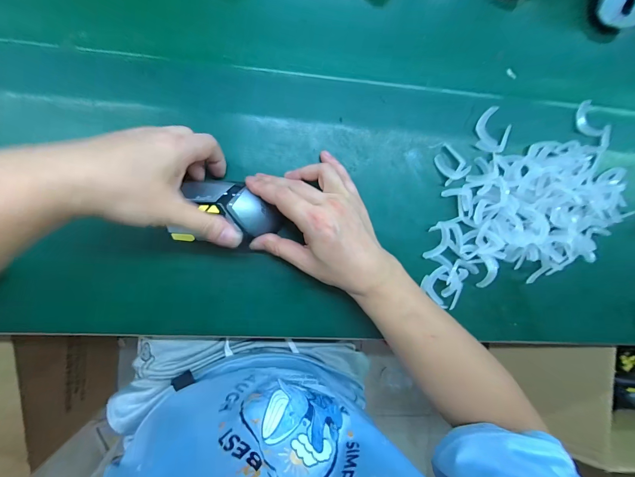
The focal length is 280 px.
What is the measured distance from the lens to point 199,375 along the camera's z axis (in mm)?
373

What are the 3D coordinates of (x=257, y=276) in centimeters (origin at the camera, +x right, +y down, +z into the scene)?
(-6.8, 4.3, 31.8)

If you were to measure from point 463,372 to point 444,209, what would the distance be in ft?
0.590

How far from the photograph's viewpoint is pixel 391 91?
33.7 centimetres

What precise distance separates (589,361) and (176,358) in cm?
63.2

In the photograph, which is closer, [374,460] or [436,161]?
[374,460]

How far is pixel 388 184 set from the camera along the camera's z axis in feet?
1.092

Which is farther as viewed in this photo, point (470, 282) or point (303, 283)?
point (470, 282)

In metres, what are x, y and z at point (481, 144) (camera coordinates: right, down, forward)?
(0.196, -0.112, 0.339)

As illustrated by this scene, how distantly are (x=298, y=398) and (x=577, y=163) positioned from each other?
1.411 ft

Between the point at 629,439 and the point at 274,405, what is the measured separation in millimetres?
1107

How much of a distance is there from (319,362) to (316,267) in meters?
0.206

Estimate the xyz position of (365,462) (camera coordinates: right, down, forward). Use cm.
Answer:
(4.5, 20.9, 26.4)

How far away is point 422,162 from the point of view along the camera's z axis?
0.340m

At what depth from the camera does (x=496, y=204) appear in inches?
13.42

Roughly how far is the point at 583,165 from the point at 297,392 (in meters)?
0.437

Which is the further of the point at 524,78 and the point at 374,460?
the point at 524,78

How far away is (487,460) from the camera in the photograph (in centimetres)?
25.1

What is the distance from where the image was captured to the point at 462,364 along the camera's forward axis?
29.1 centimetres

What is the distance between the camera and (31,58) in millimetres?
299

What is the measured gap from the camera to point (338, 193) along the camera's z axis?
29.0 centimetres
